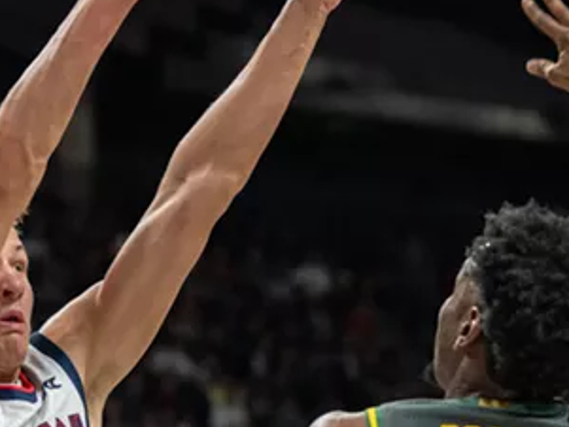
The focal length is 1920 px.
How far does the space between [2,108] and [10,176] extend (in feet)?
0.38

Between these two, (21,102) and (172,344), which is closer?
(21,102)

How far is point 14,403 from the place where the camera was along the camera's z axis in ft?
10.4

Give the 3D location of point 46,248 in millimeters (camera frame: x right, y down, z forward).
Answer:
(-1826, 268, 14708)

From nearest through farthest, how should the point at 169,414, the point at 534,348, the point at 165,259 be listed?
the point at 534,348, the point at 165,259, the point at 169,414

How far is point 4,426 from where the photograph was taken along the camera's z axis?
3087 millimetres

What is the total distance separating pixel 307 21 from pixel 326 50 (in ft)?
50.7

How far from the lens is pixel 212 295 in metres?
15.8

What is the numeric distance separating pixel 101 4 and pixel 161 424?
1029 cm

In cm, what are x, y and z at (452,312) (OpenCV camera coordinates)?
(25, 15, 291)

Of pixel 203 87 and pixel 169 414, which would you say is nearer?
pixel 169 414

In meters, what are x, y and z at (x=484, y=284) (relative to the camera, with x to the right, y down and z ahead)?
(0.30, 0.10, 2.84)

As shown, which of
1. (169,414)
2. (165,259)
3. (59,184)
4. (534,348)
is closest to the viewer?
(534,348)

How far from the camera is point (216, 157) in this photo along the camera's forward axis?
138 inches

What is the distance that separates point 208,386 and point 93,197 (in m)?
3.96

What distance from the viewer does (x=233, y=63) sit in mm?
18074

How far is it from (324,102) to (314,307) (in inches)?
121

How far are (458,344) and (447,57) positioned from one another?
1651 cm

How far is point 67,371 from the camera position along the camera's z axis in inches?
131

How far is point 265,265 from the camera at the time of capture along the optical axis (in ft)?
56.7

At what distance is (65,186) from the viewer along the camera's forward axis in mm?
17411

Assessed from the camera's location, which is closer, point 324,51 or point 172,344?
point 172,344

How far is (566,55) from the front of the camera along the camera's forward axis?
372cm
